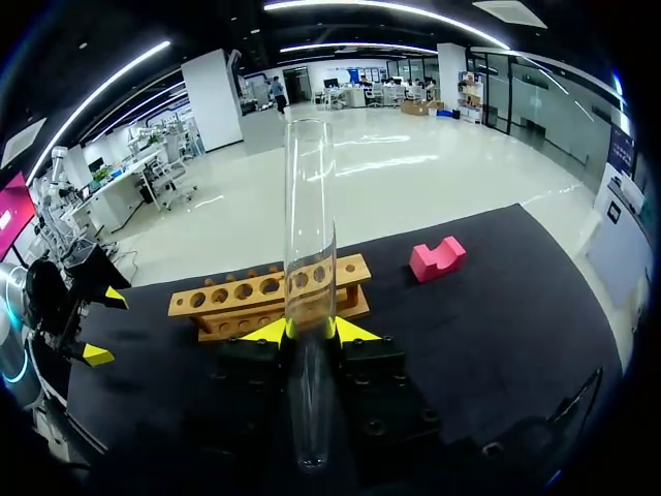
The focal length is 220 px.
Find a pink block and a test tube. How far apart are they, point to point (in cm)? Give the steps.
Pink block: pixel (430, 264), depth ~ 27.1 cm
Test tube: pixel (308, 150), depth ~ 10.9 cm
Offset across the image ~ 17.9 cm
Depth offset = 27.1 - 10.9 = 16.2 cm
Total distance = sqrt(offset across the image**2 + depth offset**2) = sqrt(17.9**2 + 16.2**2) = 24.1 cm
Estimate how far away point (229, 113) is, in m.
3.834
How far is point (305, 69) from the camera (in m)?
5.005
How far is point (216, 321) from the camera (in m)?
0.270
